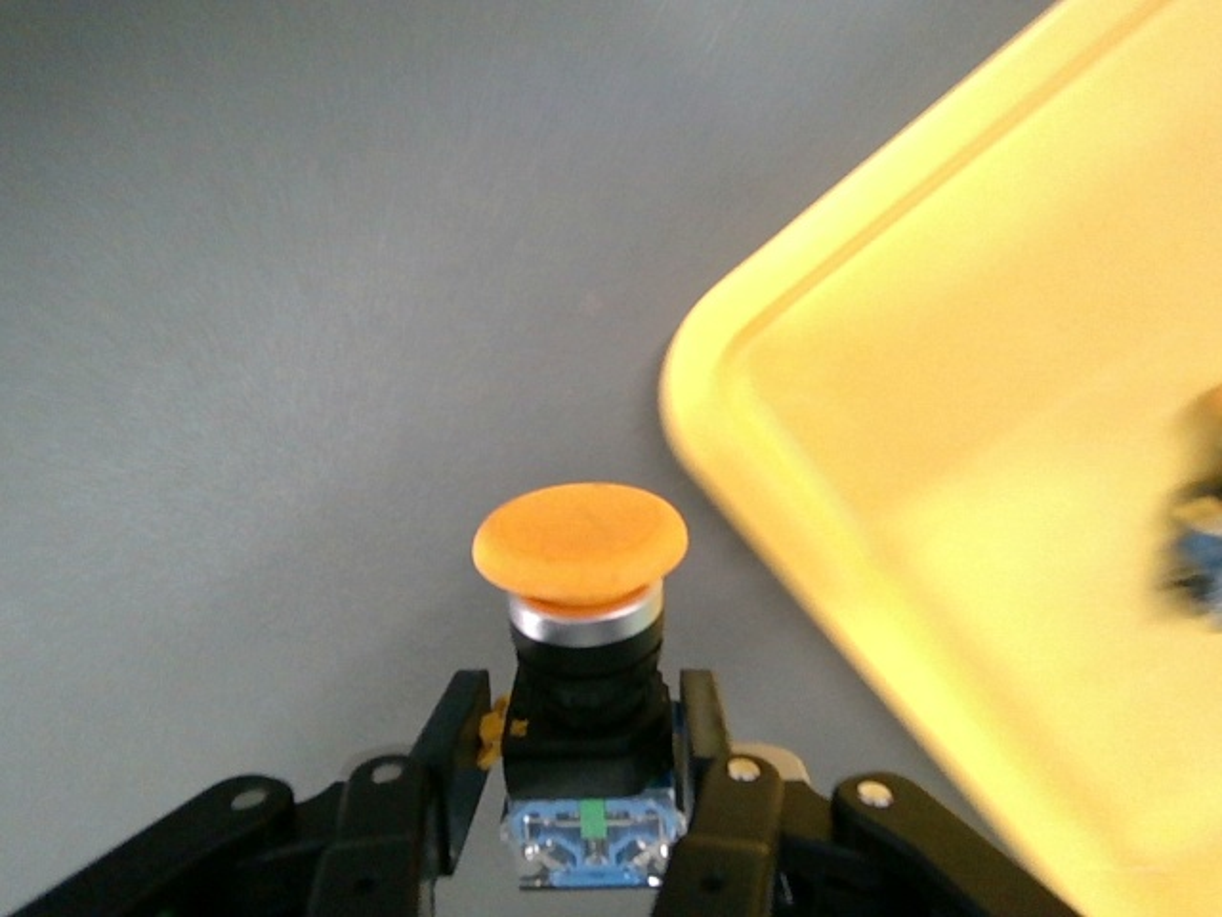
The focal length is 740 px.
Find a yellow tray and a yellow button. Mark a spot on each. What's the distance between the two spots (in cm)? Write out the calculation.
Yellow tray: pixel (955, 438), depth ≈ 24.8 cm
Yellow button: pixel (579, 547), depth ≈ 12.5 cm
Offset across the image ≈ 12.2 cm
Depth offset = 24.8 - 12.5 = 12.3 cm
Straight-line distance = √(offset across the image² + depth offset²) = √(12.2² + 12.3²) = 17.3 cm
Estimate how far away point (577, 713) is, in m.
0.132
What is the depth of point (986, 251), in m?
0.229
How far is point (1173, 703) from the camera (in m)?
0.282
